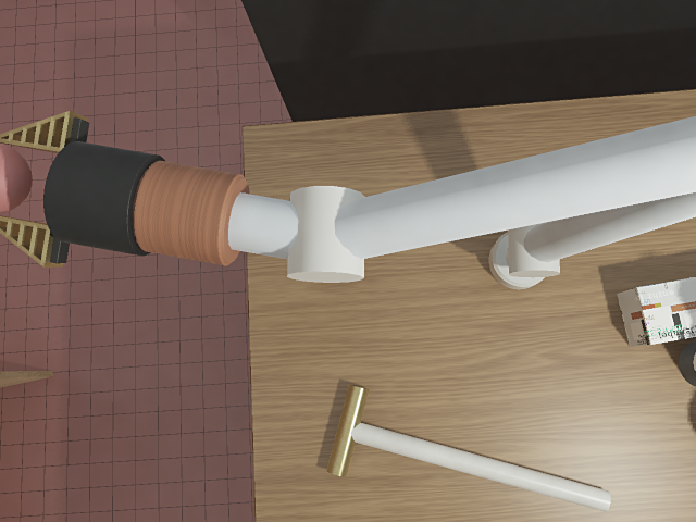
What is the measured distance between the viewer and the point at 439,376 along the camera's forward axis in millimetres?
787

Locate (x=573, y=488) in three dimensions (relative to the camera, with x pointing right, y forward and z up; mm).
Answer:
(274, 728, -277)

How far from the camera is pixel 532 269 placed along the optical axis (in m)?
0.678

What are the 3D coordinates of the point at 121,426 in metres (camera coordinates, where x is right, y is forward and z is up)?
(-0.543, 1.476, -0.398)

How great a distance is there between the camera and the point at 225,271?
4.993 ft

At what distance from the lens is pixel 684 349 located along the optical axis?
0.764 m

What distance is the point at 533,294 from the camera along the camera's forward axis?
31.32 inches

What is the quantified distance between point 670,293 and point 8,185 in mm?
697

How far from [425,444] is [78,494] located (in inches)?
41.91

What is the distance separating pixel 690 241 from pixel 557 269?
0.243 meters

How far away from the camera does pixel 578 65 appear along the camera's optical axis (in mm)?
1252

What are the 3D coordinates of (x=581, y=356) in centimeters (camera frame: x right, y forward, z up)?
(30.3, 77.7, -12.4)

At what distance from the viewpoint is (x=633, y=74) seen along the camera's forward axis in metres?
1.304

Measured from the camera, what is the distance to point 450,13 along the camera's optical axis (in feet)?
3.416

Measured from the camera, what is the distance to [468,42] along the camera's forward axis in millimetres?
1140

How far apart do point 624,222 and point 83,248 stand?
1.383 meters

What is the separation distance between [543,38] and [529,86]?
0.203 m

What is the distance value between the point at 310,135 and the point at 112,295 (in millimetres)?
900
